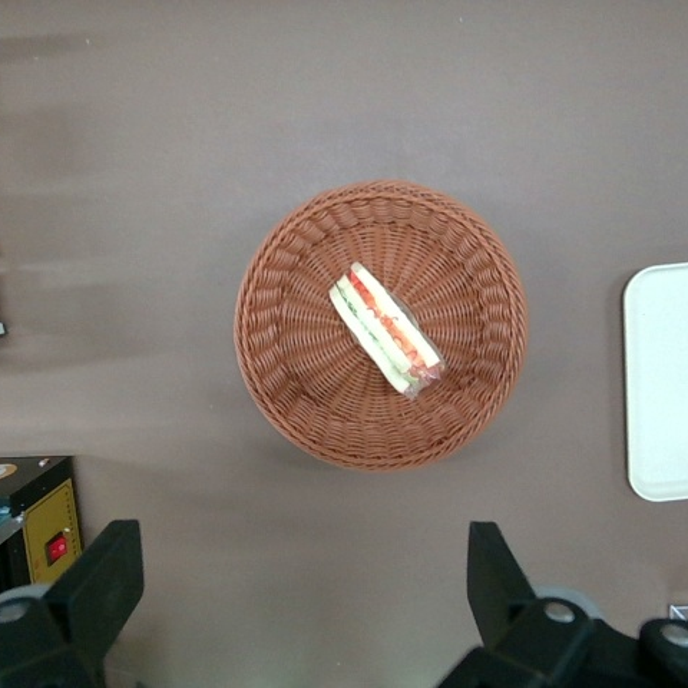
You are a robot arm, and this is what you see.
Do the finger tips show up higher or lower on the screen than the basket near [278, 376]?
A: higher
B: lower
B
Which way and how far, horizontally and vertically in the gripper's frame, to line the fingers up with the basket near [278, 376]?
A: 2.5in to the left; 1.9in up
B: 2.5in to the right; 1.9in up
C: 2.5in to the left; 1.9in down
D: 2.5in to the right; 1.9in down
C
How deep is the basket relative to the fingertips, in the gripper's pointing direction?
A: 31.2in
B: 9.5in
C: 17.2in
C
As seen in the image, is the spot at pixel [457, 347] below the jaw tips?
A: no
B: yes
A
